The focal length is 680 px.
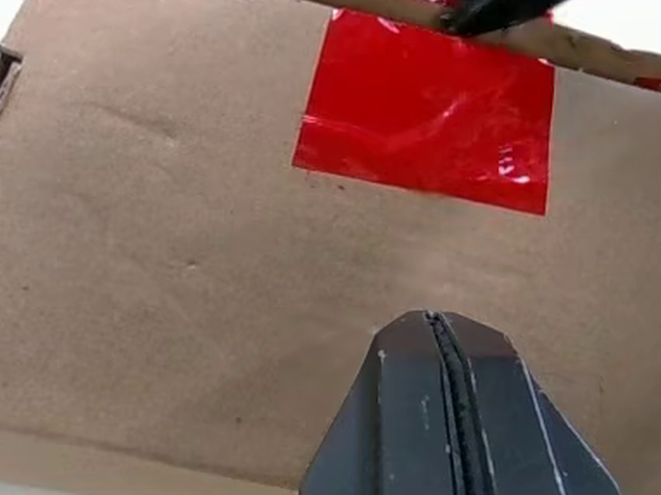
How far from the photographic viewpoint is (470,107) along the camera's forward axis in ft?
0.424

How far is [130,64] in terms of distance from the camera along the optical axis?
12.7 cm

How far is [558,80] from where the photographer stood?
0.441 feet

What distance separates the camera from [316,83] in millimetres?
128

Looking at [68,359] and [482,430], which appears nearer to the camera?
[482,430]

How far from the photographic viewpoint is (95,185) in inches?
4.50

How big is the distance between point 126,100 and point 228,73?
0.019 meters

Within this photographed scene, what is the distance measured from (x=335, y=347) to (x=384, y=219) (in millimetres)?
24

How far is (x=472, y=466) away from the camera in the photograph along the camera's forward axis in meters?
0.061

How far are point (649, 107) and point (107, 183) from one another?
0.104 m

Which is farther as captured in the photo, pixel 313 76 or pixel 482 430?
pixel 313 76

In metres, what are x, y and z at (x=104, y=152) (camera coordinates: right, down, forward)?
(-0.037, -0.016, 0.117)

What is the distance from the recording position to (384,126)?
0.125 meters

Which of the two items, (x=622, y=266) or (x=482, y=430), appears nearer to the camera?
(x=482, y=430)

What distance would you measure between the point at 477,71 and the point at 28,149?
8.2cm

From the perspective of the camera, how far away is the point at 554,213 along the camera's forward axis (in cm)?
12.0

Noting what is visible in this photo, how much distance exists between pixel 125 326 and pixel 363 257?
0.126ft

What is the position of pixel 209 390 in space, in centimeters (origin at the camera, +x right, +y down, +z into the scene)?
(-1.8, 2.1, 10.1)

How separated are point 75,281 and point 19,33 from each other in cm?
5.1

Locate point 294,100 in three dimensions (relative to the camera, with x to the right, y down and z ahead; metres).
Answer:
(-0.006, -0.027, 0.126)

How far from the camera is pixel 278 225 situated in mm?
114
